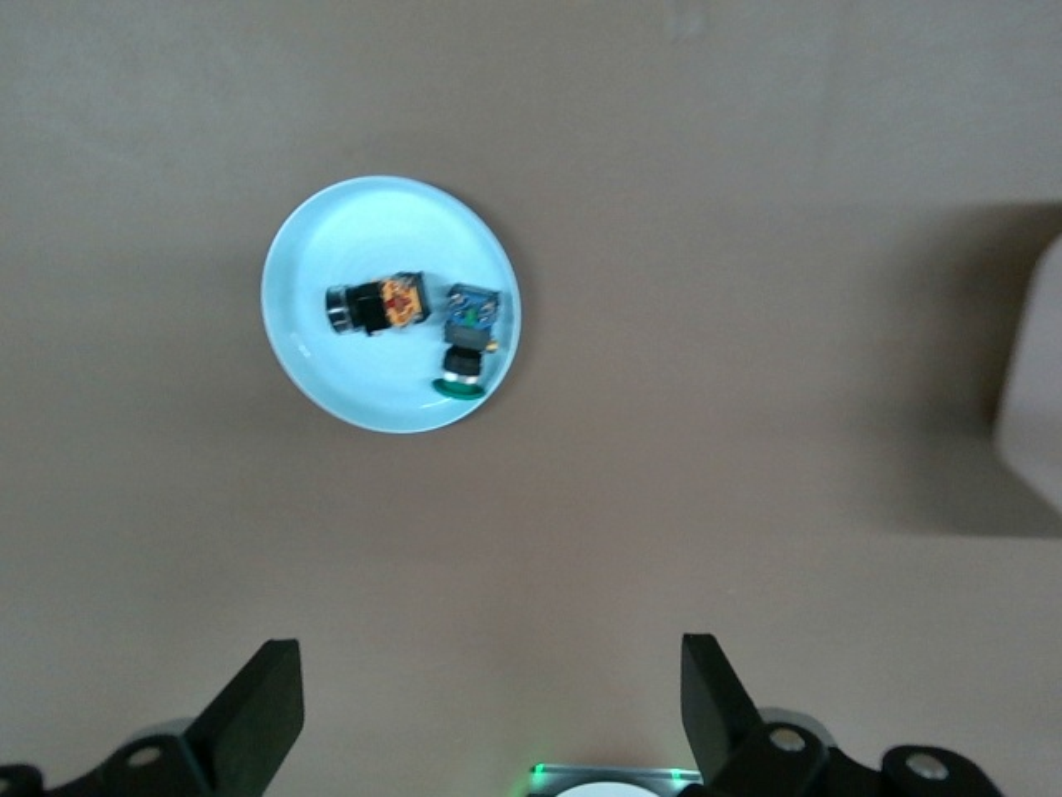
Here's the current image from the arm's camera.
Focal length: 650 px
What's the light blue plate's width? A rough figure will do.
Just about 7 inches.
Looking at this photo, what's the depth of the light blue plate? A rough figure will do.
18 inches from the camera.
